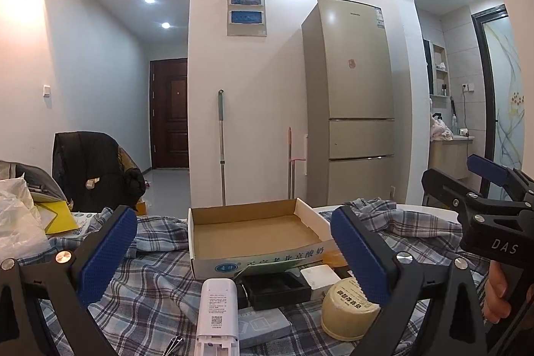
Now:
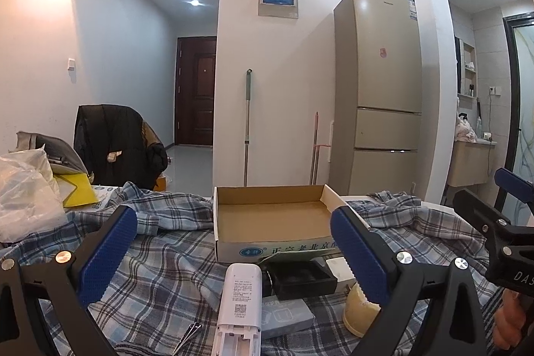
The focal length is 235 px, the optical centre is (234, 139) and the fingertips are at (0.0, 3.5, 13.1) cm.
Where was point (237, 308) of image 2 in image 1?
[213, 319]
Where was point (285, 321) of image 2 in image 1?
[262, 330]
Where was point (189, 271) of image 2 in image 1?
[168, 289]
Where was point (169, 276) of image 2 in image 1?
[149, 295]
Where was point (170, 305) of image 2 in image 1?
[152, 321]
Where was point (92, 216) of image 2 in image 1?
[73, 241]
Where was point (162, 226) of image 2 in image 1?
[140, 249]
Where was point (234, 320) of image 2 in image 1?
[211, 331]
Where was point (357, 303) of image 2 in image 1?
[331, 308]
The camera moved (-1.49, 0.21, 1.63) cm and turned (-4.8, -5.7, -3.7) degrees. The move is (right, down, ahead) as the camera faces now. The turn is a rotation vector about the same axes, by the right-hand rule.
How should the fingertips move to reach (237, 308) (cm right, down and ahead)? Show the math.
Same point in image 1: (213, 319)
Lens distortion: too large to triangulate
Depth ≈ 17.4 cm
Right of the camera ≈ 0.3 cm
Down from the camera ≈ 15.5 cm
From the fingertips = (right, down, depth) - fingertips = (0.3, 15.5, 17.4) - (0.0, 3.5, 13.1) = (0.3, 12.0, 4.3) cm
Between the fingers? no
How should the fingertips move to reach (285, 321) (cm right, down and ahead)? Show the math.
Same point in image 1: (262, 330)
Lens distortion: too large to triangulate
Depth ≈ 17.0 cm
Right of the camera ≈ 4.9 cm
Down from the camera ≈ 17.5 cm
From the fingertips = (right, down, depth) - fingertips = (4.9, 17.5, 17.0) - (0.0, 3.5, 13.1) = (4.9, 14.0, 3.9) cm
Between the fingers? no
